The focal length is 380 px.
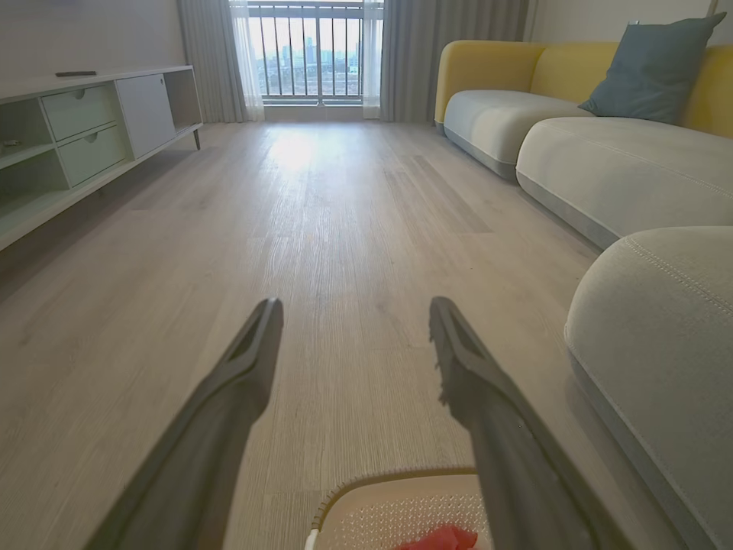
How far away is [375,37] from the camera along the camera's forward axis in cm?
331.7

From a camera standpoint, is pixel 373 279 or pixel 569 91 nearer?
pixel 373 279

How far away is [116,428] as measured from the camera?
0.670 metres

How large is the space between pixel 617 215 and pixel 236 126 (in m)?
2.980

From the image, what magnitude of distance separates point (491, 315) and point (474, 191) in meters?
0.977

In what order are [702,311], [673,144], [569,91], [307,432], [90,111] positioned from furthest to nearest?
1. [569,91]
2. [90,111]
3. [673,144]
4. [307,432]
5. [702,311]

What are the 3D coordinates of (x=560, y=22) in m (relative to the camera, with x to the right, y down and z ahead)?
(1.502, -1.956, 2.788)

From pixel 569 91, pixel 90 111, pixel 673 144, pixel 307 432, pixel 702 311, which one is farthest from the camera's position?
pixel 569 91

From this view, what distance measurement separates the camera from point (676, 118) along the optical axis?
1.436m

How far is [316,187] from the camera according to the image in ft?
5.980

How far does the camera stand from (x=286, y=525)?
1.754 feet

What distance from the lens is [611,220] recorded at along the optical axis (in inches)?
44.40

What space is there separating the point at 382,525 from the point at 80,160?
1413mm

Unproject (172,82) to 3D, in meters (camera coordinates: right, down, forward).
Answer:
(-1.071, -1.061, 2.008)

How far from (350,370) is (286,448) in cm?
20.4

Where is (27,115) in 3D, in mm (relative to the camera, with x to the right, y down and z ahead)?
(-985, -461, 1035)

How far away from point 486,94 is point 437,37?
137.2 centimetres

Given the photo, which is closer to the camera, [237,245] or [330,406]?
[330,406]

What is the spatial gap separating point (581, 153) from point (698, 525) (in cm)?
115.8

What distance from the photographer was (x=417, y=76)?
134.81 inches

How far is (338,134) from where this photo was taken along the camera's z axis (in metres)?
2.924

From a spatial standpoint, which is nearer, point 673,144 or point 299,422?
point 299,422

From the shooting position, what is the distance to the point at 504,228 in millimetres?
1421
